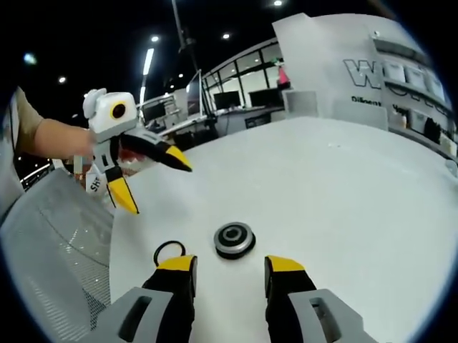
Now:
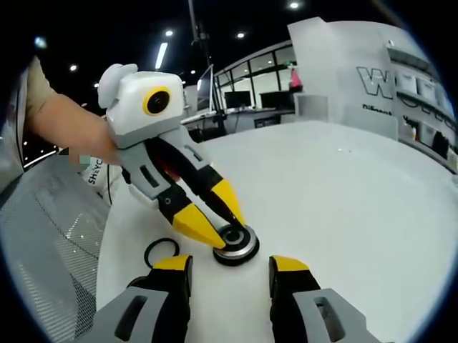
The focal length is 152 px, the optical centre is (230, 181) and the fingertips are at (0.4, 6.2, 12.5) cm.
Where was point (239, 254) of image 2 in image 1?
[238, 249]
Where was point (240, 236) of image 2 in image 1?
[238, 232]
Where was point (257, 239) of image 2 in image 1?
[253, 234]
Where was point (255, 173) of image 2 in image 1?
[248, 174]
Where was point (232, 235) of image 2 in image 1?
[231, 232]
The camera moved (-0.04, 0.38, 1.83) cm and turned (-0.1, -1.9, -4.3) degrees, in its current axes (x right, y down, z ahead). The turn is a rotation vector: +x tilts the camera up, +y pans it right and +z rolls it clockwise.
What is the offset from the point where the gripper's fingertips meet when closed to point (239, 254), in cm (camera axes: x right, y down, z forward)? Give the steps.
Match in image 1: (238, 249)
Lens distortion: small
Without the rotation = (238, 249) rotated by (0.1, 1.9, 4.3) degrees = (238, 249)
Parallax in y = 249 - 254 = -5 px, too small to triangulate
Depth by eye ≈ 11.6 cm
Right of the camera ≈ 0.7 cm
Down from the camera ≈ 6.1 cm
Offset = (right, down, depth) - fingertips = (0.7, 6.1, 11.6) - (0.4, 6.2, 12.5) = (0.3, -0.1, -0.9) cm
Between the fingers? yes
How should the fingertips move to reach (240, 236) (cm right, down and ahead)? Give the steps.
Match in image 1: (238, 232)
Lens distortion: small
Without the rotation = (238, 232) rotated by (0.1, 1.9, 4.3) degrees = (239, 232)
Parallax in y = 232 - 236 = -4 px, too small to triangulate
Depth by eye ≈ 13.1 cm
Right of the camera ≈ 0.9 cm
Down from the camera ≈ 5.0 cm
Offset = (right, down, depth) - fingertips = (0.9, 5.0, 13.1) - (0.4, 6.2, 12.5) = (0.5, -1.2, 0.6) cm
Between the fingers? maybe
